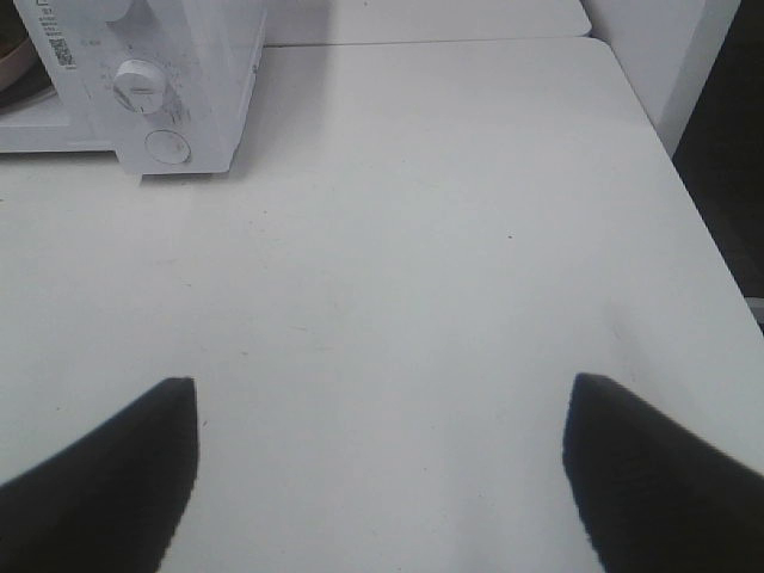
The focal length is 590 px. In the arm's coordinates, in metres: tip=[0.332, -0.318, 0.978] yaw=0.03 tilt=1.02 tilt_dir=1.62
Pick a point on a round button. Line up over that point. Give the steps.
Round button: pixel (168, 148)
Spot straight below the gripper: below the picture
Offset right in the picture ≈ -0.177 m
Offset up in the picture ≈ 0.338 m
Picture right, in the arm's axes = (cos(yaw), sin(yaw)) = (cos(0.03), sin(0.03)) = (1.000, 0.030)
Picture up, in the arm's axes = (-sin(yaw), cos(yaw)) = (-0.030, 1.000)
Move = offset right × picture right + offset up × picture up = -0.177 × (1.000, 0.030) + 0.338 × (-0.030, 1.000) = (-0.187, 0.333) m
Goal = tip + move = (0.332, -0.318) + (-0.187, 0.333) = (0.145, 0.015) m
Distance to move = √((-0.187)² + 0.333²) = 0.382 m
Lined up already (within 0.02 m)? 0.382 ≥ 0.02, so no
